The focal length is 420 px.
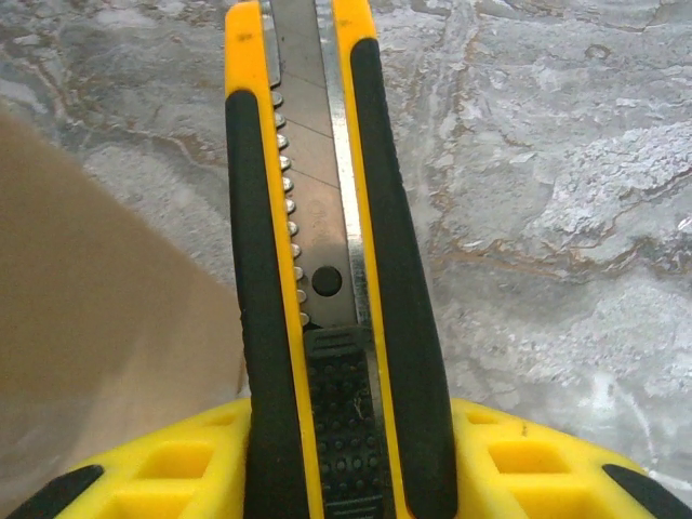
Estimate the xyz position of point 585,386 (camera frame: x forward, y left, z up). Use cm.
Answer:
(20.1, -11.4, -6.1)

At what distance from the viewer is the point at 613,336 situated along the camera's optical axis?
0.677 ft

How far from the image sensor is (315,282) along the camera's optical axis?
0.253 ft

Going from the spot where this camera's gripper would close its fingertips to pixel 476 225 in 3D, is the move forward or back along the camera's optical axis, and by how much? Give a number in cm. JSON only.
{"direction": "forward", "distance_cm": 13.1}

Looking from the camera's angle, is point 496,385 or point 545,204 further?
point 545,204

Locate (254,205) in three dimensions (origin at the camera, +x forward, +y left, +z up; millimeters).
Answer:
(76, 17, 10)

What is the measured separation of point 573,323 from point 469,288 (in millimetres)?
53

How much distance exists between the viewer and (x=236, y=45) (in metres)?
0.079

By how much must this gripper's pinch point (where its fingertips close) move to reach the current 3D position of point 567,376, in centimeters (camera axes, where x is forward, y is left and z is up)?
(10.9, -10.5, -2.1)

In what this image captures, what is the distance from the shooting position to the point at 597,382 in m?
0.201

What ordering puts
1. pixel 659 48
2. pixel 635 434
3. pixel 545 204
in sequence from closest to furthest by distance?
pixel 635 434, pixel 545 204, pixel 659 48

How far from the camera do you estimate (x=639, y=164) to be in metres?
0.230

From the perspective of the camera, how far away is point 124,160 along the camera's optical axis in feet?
0.798

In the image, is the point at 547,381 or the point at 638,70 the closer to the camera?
the point at 547,381

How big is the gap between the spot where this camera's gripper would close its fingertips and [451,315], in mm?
130

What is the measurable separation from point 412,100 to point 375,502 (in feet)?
0.729

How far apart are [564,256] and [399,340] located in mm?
178

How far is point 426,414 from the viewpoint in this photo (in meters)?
0.073

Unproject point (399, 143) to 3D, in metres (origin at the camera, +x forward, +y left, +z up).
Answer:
(0.239, -0.029, 0.066)

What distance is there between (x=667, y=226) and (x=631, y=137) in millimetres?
54

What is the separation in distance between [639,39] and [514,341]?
20.0 centimetres

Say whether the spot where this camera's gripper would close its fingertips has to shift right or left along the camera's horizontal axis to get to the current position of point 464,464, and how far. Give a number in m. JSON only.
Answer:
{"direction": "right", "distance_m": 0.019}

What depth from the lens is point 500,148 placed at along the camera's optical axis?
23.6 centimetres

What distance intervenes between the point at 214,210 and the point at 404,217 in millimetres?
179

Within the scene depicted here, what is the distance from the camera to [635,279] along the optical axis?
21.3 cm

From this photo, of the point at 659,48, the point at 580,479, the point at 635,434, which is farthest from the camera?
the point at 659,48

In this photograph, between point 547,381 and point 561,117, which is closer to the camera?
point 547,381
